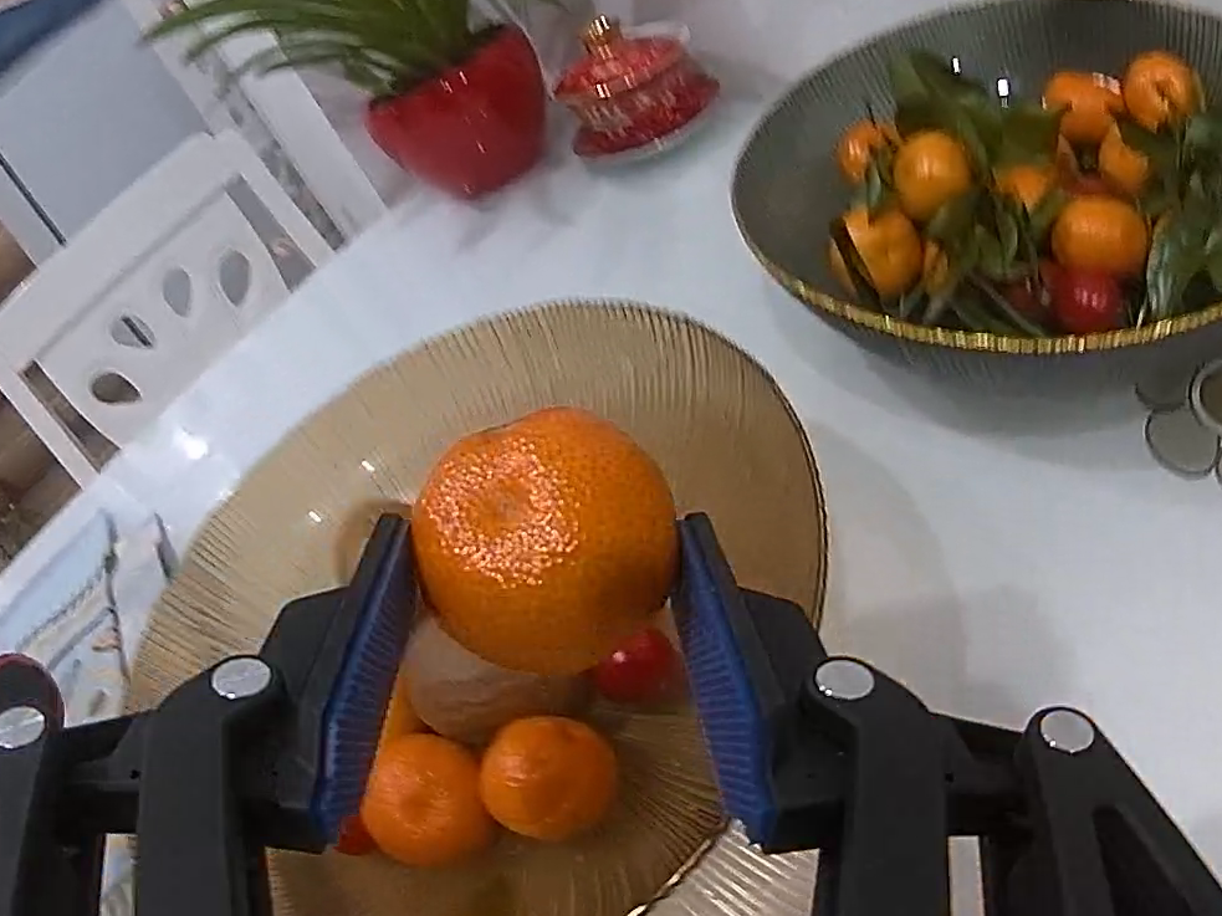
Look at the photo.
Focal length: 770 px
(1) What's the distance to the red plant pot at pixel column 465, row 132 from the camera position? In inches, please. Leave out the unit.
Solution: 23.4
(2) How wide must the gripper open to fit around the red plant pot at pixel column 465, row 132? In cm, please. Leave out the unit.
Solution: 13.8
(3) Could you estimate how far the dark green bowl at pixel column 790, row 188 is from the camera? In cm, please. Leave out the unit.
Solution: 33.9
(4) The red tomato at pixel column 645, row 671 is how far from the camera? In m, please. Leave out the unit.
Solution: 0.231
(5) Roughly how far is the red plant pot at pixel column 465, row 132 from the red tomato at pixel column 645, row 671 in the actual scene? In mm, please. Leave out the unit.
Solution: 465
